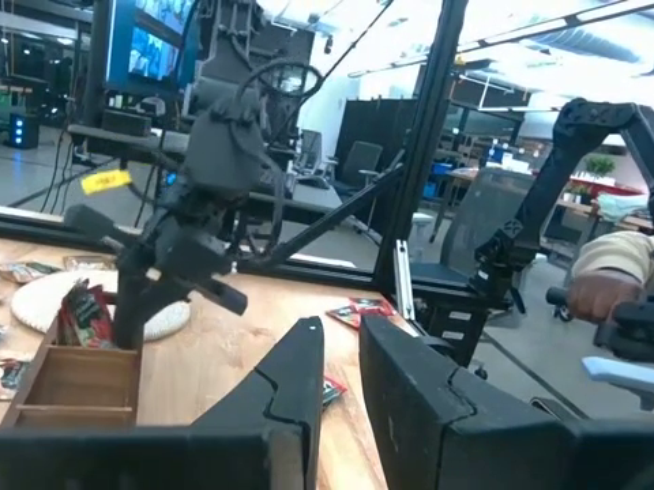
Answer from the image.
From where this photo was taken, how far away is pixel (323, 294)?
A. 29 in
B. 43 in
A

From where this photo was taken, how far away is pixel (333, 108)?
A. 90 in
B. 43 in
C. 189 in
C

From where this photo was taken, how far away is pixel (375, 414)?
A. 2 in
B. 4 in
B

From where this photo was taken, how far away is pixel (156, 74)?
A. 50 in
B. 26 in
A

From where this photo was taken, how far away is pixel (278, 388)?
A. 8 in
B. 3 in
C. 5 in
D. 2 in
B

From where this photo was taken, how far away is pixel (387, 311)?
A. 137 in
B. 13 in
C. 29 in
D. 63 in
C

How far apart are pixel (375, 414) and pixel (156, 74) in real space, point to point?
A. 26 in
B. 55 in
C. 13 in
B

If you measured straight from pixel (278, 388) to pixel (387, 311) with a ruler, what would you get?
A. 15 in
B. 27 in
B

